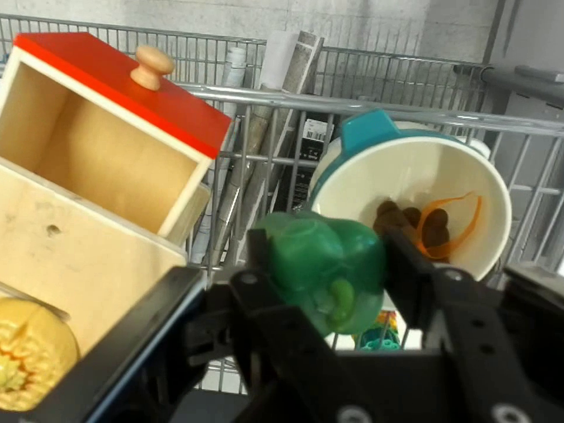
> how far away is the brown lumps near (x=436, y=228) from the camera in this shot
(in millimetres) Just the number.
310
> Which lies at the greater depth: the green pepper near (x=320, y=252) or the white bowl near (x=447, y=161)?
white bowl
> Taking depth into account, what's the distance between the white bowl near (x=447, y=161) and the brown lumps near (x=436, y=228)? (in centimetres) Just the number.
4.7
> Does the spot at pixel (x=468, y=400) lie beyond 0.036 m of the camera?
yep
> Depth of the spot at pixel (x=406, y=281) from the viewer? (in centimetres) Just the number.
14.5
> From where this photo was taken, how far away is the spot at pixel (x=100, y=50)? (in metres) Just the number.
0.251
